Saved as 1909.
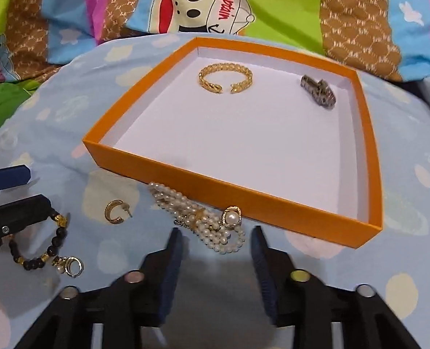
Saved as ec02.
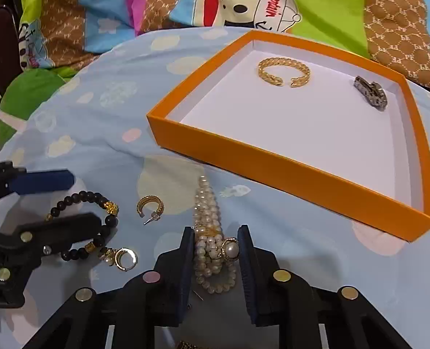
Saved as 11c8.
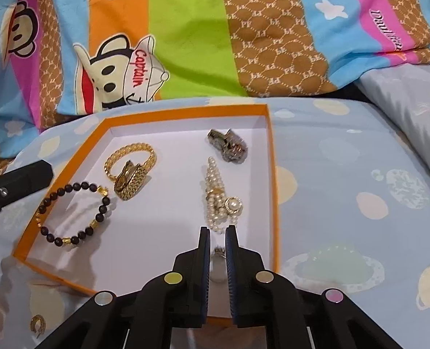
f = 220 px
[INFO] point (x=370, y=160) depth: 18.6 cm.
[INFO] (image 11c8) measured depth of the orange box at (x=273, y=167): 16.6 cm.
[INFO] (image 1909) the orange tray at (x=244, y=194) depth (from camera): 11.9 cm.
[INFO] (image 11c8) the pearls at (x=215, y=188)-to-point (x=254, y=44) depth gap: 16.9 cm.
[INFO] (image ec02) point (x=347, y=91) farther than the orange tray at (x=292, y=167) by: 8.5 cm.
